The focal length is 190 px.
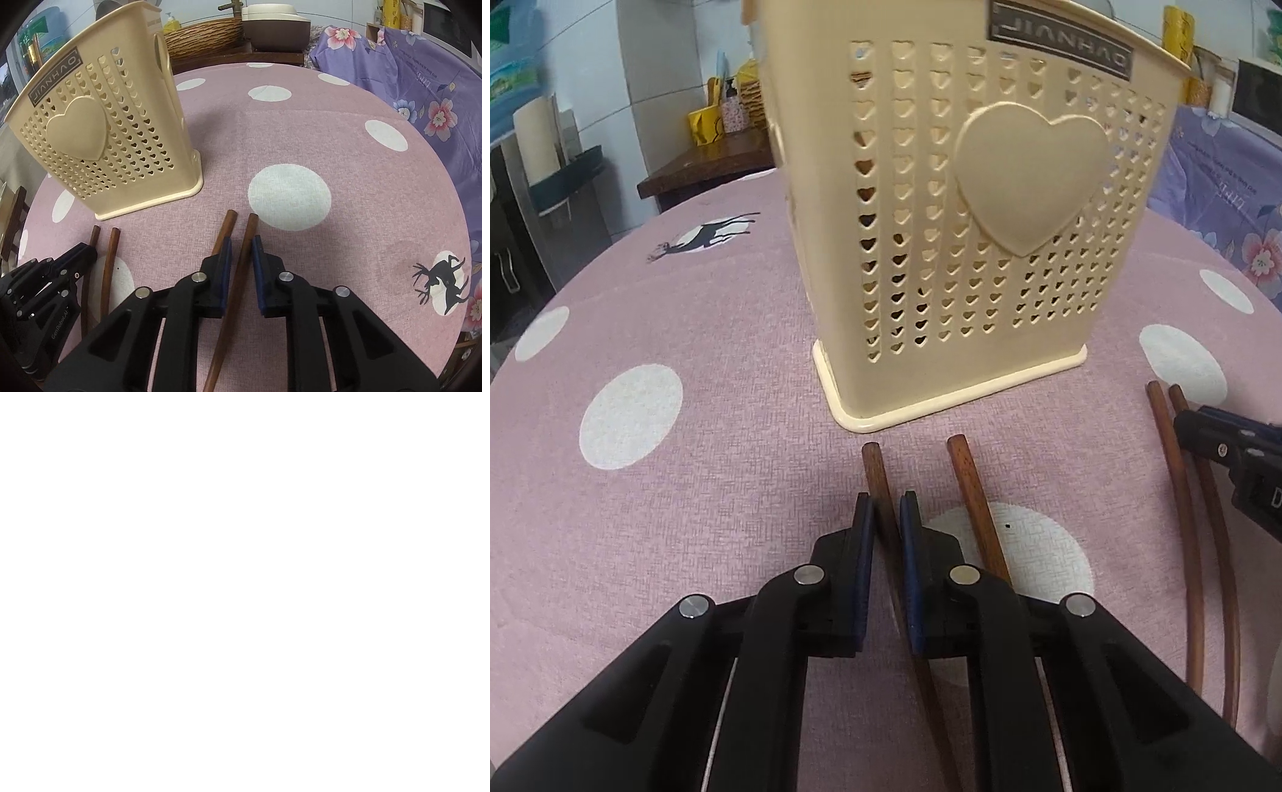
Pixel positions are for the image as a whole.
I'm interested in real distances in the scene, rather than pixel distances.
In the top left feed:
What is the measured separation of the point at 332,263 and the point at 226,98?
269 mm

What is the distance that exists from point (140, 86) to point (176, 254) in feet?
0.388

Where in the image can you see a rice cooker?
(274, 26)

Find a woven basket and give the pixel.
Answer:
[204, 35]

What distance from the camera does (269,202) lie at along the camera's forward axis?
149 millimetres

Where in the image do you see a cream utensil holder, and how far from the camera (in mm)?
(105, 136), 92 mm

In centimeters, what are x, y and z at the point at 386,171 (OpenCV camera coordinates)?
(15.5, -2.5, 15.2)

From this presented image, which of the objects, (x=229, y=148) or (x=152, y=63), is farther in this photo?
(x=229, y=148)

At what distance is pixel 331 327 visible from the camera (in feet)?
0.169

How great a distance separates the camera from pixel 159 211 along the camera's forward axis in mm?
157

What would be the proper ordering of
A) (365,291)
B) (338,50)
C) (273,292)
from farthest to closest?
(338,50)
(365,291)
(273,292)

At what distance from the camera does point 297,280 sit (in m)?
0.070

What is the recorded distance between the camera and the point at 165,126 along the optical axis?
10.5 centimetres

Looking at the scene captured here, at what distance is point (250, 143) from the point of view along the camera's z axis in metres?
0.195

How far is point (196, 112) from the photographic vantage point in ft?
0.833

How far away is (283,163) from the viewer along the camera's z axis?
0.172 meters

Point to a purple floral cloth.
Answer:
(422, 90)

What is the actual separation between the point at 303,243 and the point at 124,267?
14.7cm

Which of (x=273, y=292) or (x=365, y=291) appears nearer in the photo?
(x=273, y=292)

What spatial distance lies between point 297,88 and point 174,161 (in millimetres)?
260

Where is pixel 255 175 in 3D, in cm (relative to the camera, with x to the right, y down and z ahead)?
(1.2, -1.7, 16.7)
